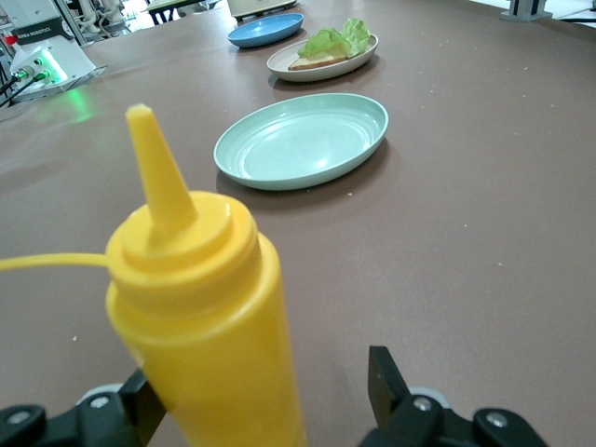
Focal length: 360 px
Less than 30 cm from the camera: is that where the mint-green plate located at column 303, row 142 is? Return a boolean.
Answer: false
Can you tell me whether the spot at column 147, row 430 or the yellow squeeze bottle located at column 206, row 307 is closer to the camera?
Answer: It looks like the yellow squeeze bottle located at column 206, row 307 is nearer.
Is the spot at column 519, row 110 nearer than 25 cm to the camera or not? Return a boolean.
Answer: false
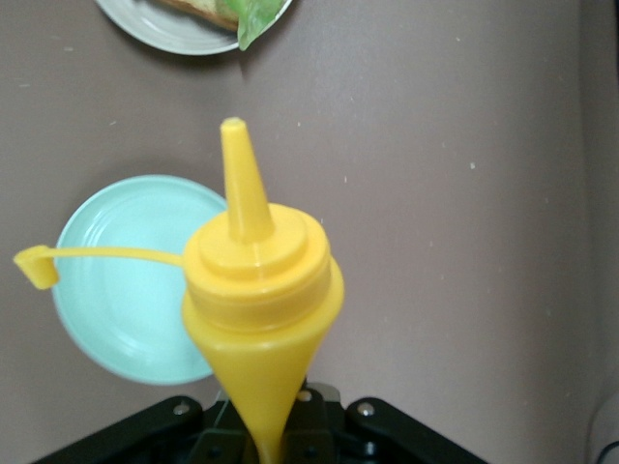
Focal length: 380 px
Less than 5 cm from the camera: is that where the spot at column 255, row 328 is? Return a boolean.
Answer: false
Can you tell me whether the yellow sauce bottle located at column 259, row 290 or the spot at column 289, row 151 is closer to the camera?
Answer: It looks like the yellow sauce bottle located at column 259, row 290 is nearer.
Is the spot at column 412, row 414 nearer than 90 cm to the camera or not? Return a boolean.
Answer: true
